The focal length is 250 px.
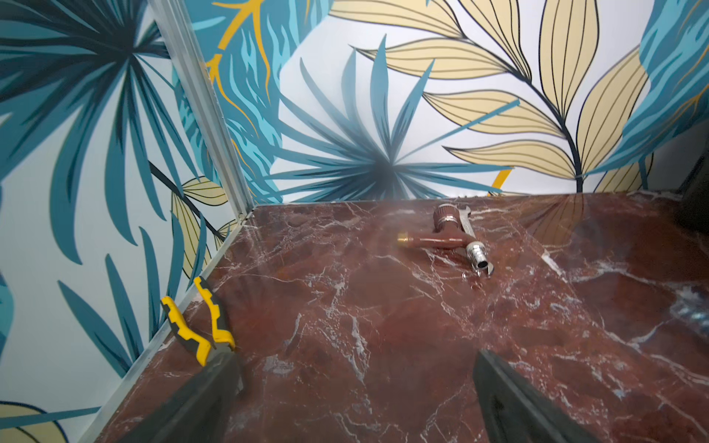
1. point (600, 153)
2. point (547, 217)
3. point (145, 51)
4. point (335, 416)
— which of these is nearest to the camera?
point (335, 416)

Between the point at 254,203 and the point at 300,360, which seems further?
the point at 254,203

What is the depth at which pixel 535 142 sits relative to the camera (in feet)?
1.409

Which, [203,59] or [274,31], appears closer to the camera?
[274,31]

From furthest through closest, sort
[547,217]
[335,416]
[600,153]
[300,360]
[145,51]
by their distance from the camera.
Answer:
[600,153] → [547,217] → [145,51] → [300,360] → [335,416]

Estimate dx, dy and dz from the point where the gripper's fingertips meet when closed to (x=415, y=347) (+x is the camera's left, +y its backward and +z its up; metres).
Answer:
(-0.062, -0.154, -0.070)

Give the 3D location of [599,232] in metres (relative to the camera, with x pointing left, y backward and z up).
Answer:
(-0.351, -0.353, -0.017)

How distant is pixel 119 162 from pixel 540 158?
24.94 inches

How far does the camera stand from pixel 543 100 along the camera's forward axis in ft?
1.305

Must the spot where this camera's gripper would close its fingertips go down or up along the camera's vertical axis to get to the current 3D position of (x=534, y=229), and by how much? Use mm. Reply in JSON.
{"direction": "up", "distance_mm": 36}

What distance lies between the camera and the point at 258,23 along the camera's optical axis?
370 millimetres

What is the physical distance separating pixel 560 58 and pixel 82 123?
0.618m

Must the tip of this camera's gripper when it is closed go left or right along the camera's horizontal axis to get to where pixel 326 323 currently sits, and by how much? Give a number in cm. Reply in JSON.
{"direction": "left", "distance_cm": 3.1}

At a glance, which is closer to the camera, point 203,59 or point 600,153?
point 203,59

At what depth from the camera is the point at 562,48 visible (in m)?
0.362

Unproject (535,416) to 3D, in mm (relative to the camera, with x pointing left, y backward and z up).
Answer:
(-47, -64, -48)

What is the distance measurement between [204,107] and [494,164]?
20.26 inches

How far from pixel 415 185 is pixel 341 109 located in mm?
191

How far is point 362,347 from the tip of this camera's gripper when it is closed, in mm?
175

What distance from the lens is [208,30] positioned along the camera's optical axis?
1.245 feet

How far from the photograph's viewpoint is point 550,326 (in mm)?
254

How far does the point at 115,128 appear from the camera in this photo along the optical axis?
0.295 m

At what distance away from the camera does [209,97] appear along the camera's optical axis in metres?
0.419

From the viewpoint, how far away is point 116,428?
0.216 metres

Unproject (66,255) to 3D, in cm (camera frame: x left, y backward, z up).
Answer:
(28.7, -24.6, -3.3)

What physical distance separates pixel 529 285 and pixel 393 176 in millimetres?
272

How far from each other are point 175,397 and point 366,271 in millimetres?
276
